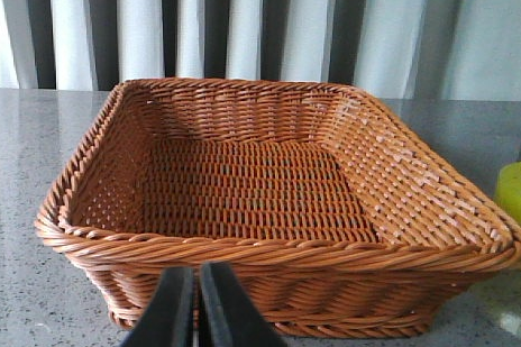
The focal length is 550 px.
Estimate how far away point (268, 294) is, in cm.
27.1
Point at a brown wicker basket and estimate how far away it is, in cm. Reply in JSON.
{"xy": [346, 227], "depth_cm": 39.2}
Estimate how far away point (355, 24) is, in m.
0.76
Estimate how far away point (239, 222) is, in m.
0.40
